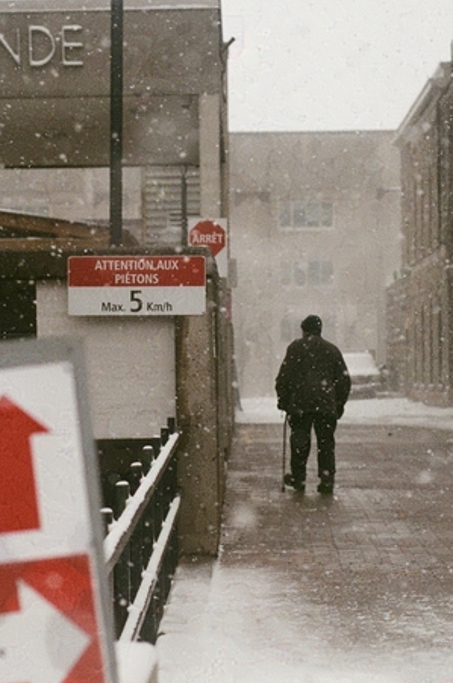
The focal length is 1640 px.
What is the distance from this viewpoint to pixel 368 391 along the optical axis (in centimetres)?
5737

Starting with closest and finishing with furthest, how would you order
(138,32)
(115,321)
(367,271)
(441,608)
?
(441,608)
(115,321)
(138,32)
(367,271)

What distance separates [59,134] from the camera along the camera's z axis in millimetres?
35062

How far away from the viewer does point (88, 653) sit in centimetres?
266

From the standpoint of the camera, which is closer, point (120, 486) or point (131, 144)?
point (120, 486)

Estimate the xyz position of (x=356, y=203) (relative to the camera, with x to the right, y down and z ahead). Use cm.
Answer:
(615, -650, 7780)

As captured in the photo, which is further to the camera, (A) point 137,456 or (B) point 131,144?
(B) point 131,144

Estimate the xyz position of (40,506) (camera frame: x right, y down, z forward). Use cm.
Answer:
(-30, 27, 267)

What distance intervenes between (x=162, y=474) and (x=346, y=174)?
231 ft

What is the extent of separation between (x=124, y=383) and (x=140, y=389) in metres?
0.11

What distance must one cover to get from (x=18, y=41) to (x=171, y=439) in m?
26.6

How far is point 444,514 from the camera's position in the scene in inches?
590

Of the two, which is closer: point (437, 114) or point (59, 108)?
point (59, 108)

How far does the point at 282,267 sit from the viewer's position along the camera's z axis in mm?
76212

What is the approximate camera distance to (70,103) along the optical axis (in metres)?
35.1

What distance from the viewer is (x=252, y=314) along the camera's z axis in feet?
245

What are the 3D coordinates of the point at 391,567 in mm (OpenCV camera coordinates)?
(1139, 1557, 11274)

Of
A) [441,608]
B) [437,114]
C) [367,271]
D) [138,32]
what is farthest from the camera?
[367,271]

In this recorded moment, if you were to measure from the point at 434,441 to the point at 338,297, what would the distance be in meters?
47.2

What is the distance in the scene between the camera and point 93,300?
36.7 ft

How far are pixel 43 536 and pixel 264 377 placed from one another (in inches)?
2826

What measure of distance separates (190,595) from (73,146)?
2642 cm

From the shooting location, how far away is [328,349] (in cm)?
1722
